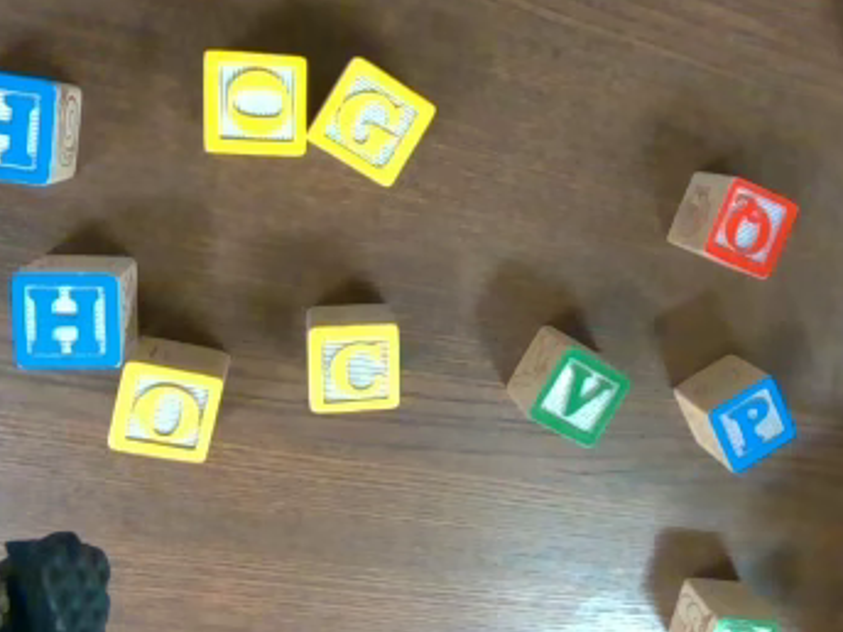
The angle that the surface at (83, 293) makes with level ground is 3 degrees.
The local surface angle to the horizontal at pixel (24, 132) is 2 degrees.
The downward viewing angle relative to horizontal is 74 degrees.
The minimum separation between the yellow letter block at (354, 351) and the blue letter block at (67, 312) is 0.05 metres.
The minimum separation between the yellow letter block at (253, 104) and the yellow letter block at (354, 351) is 0.05 metres.
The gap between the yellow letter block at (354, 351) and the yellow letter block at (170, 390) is 0.03 metres.
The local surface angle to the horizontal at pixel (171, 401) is 0 degrees.
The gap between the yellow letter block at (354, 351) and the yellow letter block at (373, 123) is 0.04 metres.
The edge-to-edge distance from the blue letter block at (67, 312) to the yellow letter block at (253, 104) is 0.04 metres.
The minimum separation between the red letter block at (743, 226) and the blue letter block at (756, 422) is 0.04 metres.
